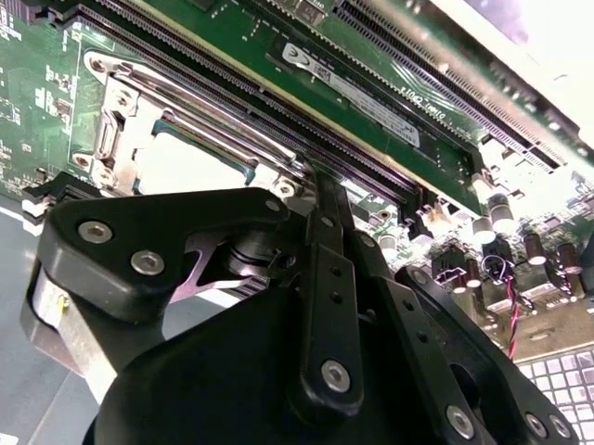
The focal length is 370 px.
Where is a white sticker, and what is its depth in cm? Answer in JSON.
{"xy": [293, 55], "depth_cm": 9.8}
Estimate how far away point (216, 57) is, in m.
0.117
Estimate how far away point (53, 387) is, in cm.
17.5
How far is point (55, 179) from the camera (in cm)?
17.6
